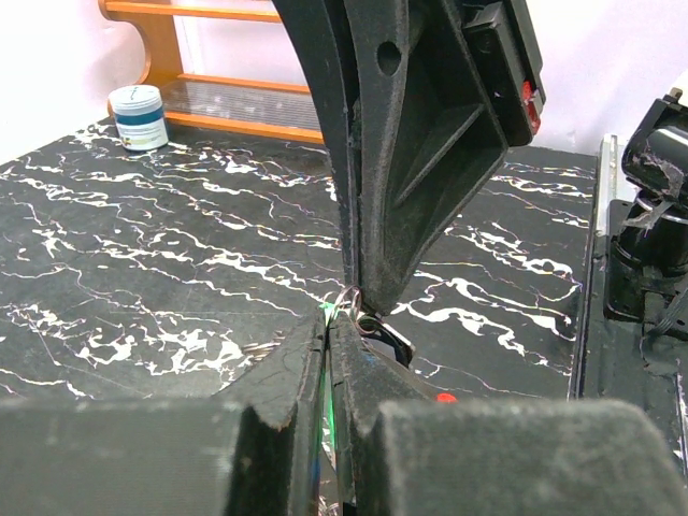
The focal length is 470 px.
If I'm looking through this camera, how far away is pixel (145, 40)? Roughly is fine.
Around 715 millimeters
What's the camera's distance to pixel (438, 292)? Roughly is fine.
Around 413 millimeters
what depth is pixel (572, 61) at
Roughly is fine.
Around 637 millimeters
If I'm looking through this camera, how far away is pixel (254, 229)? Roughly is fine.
Around 486 millimeters
